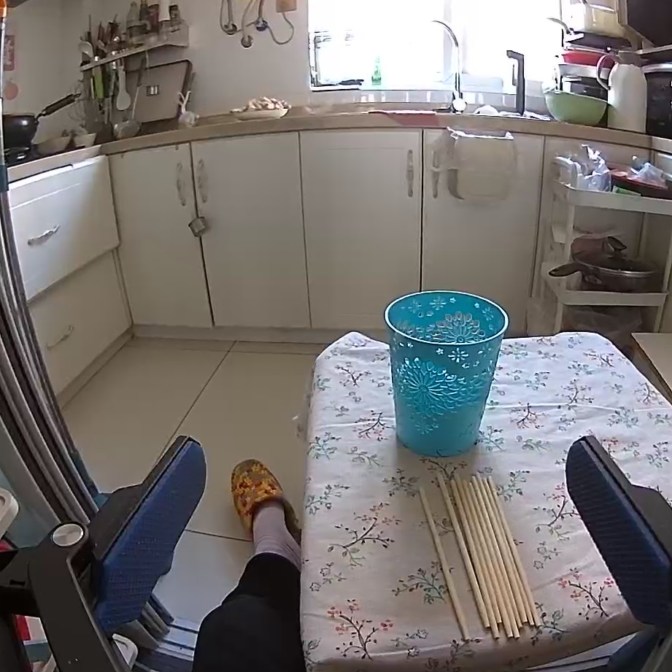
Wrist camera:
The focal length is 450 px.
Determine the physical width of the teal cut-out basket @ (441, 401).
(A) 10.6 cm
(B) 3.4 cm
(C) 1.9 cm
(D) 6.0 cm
A
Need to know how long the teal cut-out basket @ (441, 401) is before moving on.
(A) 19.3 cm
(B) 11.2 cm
A
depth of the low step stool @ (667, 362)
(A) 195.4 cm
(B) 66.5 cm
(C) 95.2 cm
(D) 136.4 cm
C
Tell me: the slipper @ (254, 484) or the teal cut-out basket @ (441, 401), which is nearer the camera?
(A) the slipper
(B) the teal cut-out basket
B
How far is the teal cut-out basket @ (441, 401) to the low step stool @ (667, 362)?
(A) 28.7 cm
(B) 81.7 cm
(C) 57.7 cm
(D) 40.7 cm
B
